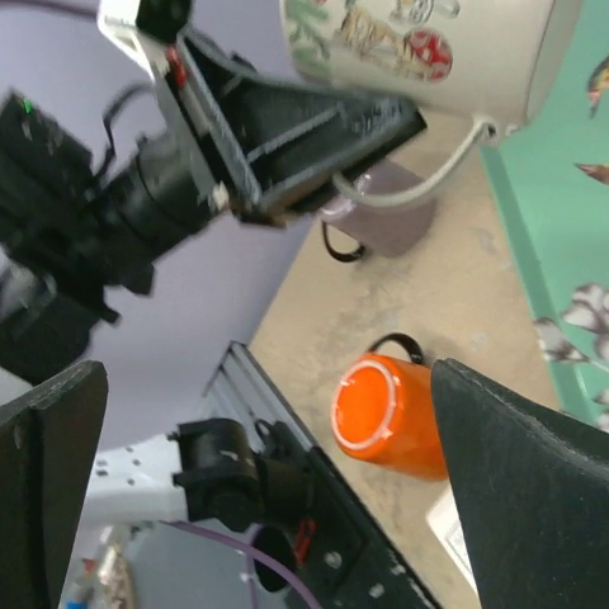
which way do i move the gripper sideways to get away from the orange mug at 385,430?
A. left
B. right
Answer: A
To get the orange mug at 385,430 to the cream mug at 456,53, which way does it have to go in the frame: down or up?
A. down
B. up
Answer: B
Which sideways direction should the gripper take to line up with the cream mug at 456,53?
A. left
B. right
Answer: B
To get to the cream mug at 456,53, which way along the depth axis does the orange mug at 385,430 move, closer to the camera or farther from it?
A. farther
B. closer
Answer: B
